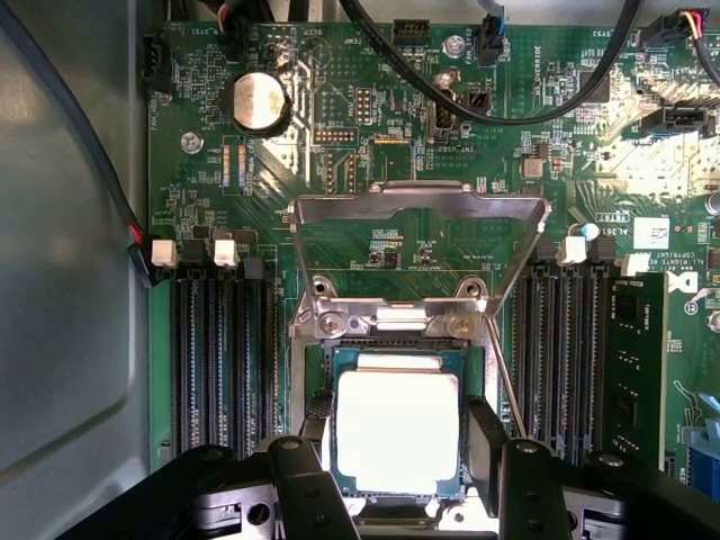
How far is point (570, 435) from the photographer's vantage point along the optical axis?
16.1 centimetres

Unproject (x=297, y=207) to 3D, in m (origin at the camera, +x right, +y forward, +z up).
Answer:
(-0.014, 0.102, 0.016)

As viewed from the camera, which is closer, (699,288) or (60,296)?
(60,296)

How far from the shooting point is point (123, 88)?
0.147m

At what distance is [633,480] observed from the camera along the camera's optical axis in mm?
87

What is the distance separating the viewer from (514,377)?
16.2 centimetres

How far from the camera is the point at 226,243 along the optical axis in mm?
143

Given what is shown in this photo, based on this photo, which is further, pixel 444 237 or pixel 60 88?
pixel 444 237

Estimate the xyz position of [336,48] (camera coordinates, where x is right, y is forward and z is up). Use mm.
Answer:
(-8, 160, 82)

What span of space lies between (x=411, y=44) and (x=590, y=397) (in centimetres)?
14.4

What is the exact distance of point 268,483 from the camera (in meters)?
0.091

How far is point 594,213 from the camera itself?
16.2cm

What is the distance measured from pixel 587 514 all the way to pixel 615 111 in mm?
139

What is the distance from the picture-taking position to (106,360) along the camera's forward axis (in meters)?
0.140

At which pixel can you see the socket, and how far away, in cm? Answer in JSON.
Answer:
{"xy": [330, 388], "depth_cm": 16.0}

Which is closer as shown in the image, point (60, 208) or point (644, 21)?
point (60, 208)

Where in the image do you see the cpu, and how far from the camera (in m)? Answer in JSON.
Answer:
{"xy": [397, 432], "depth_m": 0.151}

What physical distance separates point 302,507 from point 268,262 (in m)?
0.100

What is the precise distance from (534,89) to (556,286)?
7.2cm
